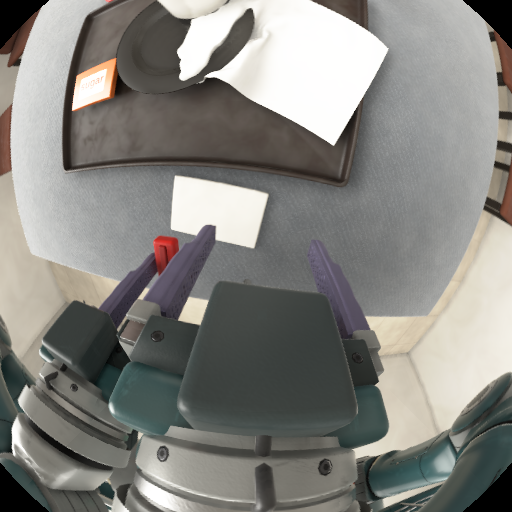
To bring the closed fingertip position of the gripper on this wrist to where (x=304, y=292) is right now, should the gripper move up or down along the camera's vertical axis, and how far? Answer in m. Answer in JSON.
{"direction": "down", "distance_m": 0.023}

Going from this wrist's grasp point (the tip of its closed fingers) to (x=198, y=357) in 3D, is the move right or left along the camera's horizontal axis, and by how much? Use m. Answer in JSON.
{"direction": "left", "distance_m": 0.016}

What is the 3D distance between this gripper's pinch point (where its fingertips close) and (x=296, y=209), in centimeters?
13.3

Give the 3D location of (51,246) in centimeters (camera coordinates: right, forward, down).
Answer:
(-57.4, 34.3, -2.7)

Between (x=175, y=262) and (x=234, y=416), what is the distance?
0.098 m

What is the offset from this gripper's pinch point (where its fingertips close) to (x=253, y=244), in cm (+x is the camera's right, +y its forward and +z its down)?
(-1.0, 13.5, -0.4)

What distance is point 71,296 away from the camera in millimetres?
1604

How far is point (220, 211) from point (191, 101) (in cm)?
16.8

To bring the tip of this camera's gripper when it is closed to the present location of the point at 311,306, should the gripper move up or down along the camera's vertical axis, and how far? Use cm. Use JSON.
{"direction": "down", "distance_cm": 2.5}

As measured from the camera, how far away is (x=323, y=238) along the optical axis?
298mm

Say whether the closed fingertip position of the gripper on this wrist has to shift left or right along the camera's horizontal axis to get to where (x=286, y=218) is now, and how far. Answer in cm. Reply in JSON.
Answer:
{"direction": "right", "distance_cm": 3.9}

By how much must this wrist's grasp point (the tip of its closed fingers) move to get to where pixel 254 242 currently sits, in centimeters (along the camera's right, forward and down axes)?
(-0.8, 13.4, -0.7)

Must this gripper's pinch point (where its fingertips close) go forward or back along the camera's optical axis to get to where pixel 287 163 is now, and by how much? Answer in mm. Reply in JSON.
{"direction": "forward", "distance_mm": 74}

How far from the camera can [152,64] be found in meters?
0.149

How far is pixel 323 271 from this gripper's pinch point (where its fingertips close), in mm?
62

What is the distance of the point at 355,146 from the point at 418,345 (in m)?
2.562

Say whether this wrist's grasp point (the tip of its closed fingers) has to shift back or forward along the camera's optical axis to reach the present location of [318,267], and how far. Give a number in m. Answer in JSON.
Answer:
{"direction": "back", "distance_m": 0.031}

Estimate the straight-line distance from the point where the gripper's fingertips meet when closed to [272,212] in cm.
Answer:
12.6

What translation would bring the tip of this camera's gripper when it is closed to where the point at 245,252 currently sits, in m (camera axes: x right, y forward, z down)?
(-0.023, 0.150, 0.008)

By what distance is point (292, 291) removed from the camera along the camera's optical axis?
0.165ft
